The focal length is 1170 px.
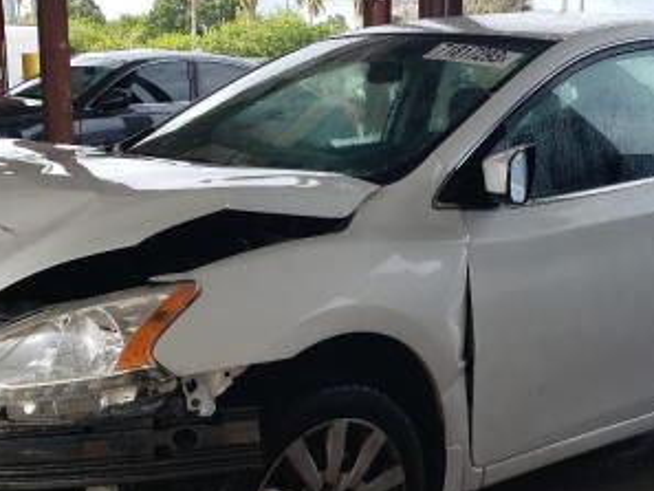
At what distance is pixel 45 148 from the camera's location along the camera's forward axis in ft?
12.9

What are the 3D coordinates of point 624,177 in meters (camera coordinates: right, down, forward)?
(0.94, -0.22, 3.65)

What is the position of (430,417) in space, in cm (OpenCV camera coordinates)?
(29, 48, 320)

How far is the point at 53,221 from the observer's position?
114 inches

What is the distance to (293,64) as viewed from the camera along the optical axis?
432 centimetres

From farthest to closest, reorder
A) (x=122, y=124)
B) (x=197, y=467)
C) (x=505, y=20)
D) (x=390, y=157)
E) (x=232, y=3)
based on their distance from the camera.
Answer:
(x=232, y=3) → (x=122, y=124) → (x=505, y=20) → (x=390, y=157) → (x=197, y=467)

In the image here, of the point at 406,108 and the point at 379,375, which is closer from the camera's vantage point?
the point at 379,375

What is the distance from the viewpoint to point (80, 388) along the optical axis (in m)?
2.72

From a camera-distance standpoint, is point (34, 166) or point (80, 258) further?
point (34, 166)

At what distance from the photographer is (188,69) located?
1029cm

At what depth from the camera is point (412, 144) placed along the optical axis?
3.42 meters

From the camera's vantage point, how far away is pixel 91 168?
344 centimetres

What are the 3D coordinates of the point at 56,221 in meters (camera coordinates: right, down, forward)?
(-0.64, -0.05, 2.90)

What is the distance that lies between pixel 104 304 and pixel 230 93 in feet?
5.63

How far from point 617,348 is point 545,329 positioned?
354mm

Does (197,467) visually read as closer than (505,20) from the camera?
Yes

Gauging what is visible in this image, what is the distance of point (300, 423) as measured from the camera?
9.48 ft

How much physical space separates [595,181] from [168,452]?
5.36ft

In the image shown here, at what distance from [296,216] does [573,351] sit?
100cm

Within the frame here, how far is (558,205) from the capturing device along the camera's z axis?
344cm

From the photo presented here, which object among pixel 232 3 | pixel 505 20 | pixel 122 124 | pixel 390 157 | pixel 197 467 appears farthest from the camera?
pixel 232 3

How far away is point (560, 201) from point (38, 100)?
7388 mm

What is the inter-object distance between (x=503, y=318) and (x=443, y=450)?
0.41 metres
